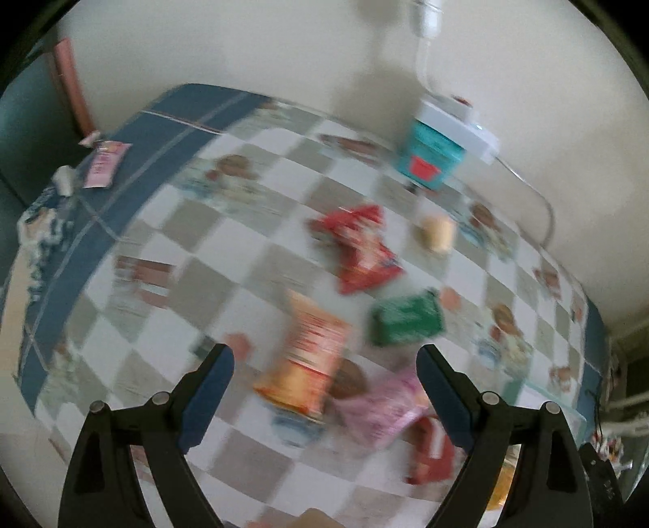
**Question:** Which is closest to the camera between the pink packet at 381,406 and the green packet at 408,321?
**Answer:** pink packet

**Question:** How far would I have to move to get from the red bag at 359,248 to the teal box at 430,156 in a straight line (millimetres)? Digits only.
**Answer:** 183

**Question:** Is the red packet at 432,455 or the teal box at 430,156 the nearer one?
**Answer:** red packet

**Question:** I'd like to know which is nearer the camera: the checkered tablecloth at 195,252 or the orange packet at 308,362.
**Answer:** orange packet

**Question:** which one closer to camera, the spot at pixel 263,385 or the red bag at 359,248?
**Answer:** spot at pixel 263,385

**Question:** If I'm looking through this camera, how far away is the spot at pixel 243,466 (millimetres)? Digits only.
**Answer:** 177

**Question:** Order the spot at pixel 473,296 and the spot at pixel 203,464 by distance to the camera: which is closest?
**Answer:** spot at pixel 203,464

